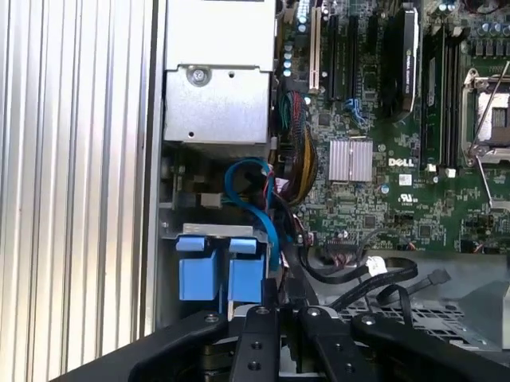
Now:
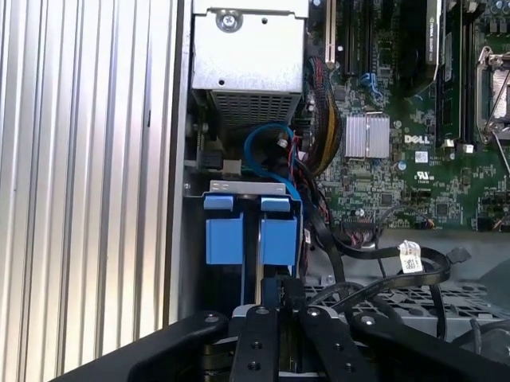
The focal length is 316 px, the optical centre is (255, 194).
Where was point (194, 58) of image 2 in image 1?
[166, 112]
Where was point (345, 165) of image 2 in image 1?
[329, 188]
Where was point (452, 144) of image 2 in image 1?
[434, 169]
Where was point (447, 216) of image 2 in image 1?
[430, 237]
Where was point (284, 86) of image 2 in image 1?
[250, 137]
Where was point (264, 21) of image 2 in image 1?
[231, 75]
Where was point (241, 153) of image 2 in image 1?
[223, 184]
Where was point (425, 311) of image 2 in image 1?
hidden
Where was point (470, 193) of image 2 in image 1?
[453, 216]
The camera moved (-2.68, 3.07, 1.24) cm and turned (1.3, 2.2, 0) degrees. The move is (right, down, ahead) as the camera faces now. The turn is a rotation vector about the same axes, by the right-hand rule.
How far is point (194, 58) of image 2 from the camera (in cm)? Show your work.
Match in image 1: (166, 112)
Lens distortion: small
Corrected for the turn = (166, 112) rotated by (-1.3, -2.2, 0) degrees = (153, 119)
Parallax in y = 119 - 58 = 61 px
Pixels from centre = 119 - 194 = -75 px
Depth = (focal length * move down - pixels from centre * move ahead) / parallax = (316 * 3.07 - (-75) * 1.24) / 61 = (970.12 - (-93)) / 61 = 1063.12 / 61 = 17.4 cm
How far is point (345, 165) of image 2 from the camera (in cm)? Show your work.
Match in image 1: (329, 188)
Lens distortion: small
Corrected for the turn = (329, 188) rotated by (-1.3, -2.2, 0) degrees = (316, 195)
Parallax in y = 195 - 165 = 30 px
Pixels from centre = 195 - 194 = 1 px
Depth = (focal length * move down - pixels from centre * move ahead) / parallax = (316 * 3.07 - 1 * 1.24) / 30 = (970.12 - 1.24) / 30 = 968.88 / 30 = 32.3 cm
